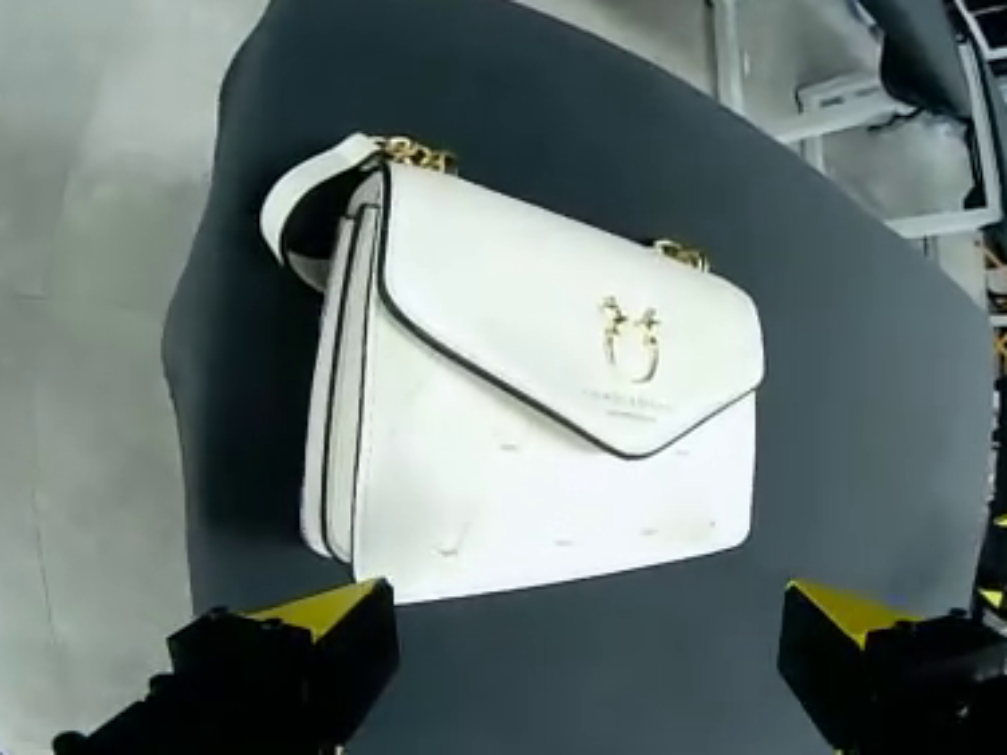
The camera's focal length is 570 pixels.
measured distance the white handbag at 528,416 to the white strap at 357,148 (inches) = 4.4
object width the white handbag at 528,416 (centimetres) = 13.1
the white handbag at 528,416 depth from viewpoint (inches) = 7.1
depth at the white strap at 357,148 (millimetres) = 172
